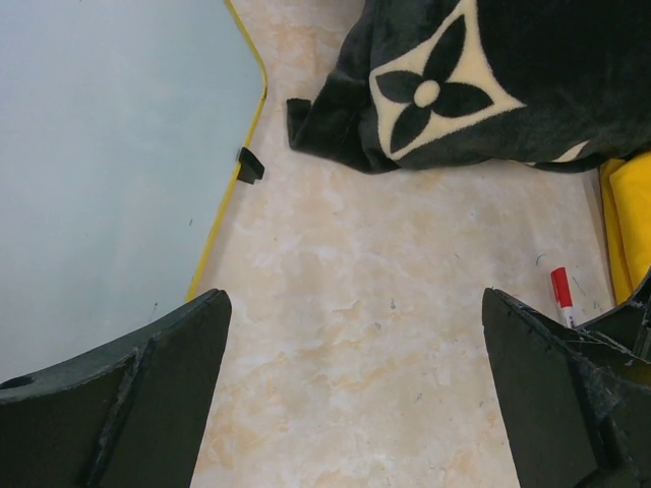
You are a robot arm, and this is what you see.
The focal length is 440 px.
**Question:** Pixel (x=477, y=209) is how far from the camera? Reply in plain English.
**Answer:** Along the camera's viewing axis, pixel (x=477, y=209) is 463mm out.

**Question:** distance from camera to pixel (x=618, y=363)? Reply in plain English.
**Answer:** The range from the camera to pixel (x=618, y=363) is 85mm.

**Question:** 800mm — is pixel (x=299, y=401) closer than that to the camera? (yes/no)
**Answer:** yes

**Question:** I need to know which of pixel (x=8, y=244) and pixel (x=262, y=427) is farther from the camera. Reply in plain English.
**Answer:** Between pixel (x=8, y=244) and pixel (x=262, y=427), the greater distance from the camera belongs to pixel (x=262, y=427).

